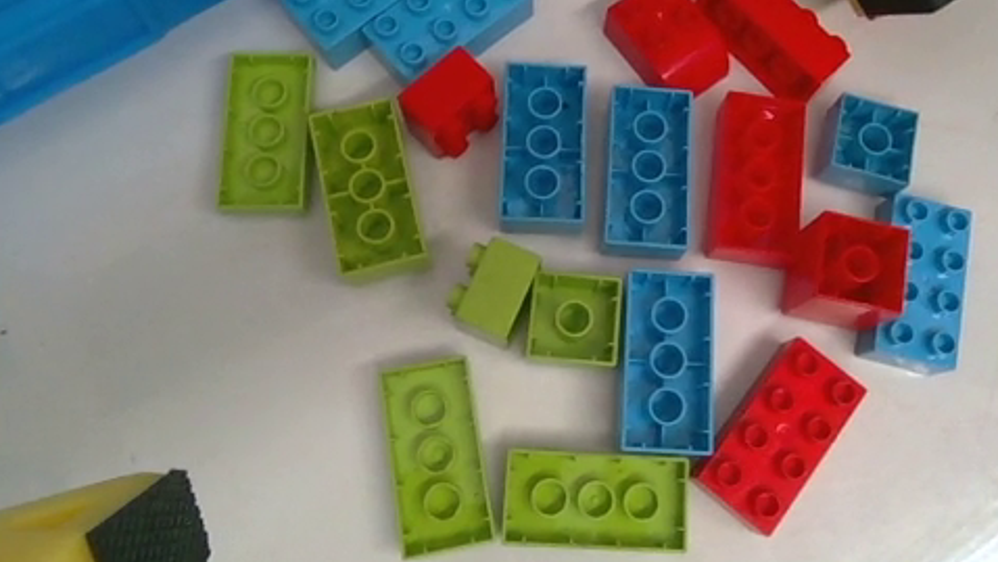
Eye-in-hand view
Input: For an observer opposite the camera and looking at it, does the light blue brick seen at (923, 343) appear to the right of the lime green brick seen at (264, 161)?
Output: No.
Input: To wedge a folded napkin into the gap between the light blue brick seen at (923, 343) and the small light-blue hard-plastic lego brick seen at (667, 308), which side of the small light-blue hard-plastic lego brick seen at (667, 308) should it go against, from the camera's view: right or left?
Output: Right.
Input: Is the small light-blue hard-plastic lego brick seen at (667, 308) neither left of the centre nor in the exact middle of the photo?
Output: Yes.
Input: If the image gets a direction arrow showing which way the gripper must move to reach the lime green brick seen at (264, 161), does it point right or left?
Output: Left.
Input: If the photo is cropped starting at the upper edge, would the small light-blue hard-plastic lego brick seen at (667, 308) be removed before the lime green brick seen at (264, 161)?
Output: No.
